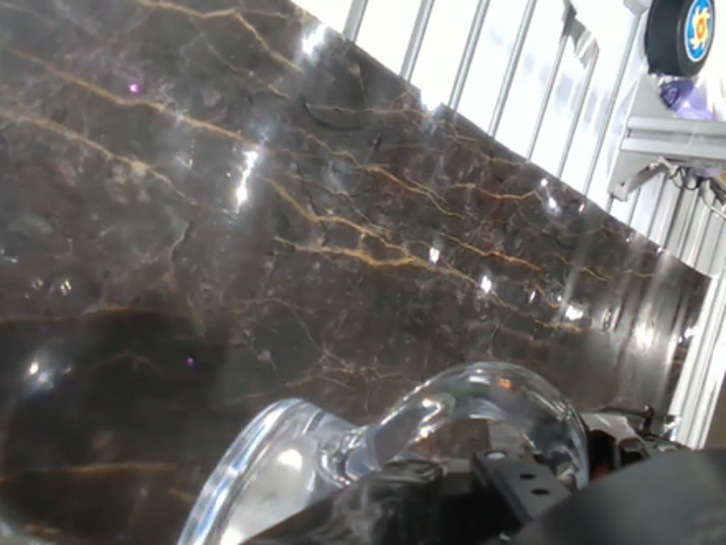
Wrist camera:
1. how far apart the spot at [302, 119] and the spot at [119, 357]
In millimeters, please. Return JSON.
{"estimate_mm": 132}
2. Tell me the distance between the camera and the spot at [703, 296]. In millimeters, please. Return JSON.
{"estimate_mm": 780}
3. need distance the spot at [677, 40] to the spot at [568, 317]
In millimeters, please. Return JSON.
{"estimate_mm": 232}
